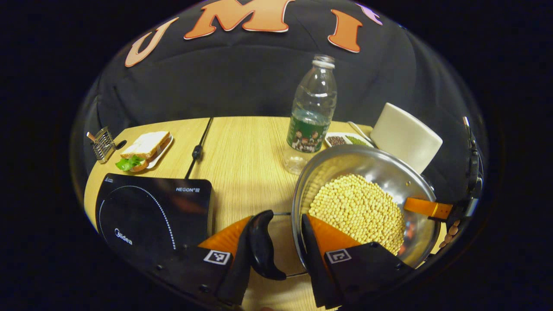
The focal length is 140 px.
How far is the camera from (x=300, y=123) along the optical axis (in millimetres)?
186

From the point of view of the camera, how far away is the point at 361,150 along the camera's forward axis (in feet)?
0.661

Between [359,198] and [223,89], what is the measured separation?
1.675 ft

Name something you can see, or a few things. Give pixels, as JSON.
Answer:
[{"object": "small metal rack", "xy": [101, 144]}, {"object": "water bottle", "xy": [312, 116]}, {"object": "cable", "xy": [196, 151]}, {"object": "black induction cooktop", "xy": [147, 211]}, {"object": "sandwich plate", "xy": [145, 149]}]

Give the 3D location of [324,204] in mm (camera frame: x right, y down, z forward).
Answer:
(75, 83, 192)

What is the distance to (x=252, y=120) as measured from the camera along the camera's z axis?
41.6 cm

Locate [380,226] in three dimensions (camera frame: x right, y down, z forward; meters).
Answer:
(0.178, 0.135, 0.154)

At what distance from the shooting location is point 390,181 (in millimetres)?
206

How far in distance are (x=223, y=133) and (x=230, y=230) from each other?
0.975 feet

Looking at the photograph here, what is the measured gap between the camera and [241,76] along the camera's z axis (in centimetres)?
36.8

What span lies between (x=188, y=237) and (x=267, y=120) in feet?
1.328

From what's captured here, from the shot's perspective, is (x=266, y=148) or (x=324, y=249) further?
(x=266, y=148)

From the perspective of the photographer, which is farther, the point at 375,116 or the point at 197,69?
the point at 375,116

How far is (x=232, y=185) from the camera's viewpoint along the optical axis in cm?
22.1

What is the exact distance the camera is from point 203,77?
34.2 cm

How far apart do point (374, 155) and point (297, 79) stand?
1.219 ft

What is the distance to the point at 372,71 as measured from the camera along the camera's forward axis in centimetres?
34.8

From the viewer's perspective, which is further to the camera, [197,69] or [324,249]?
[197,69]
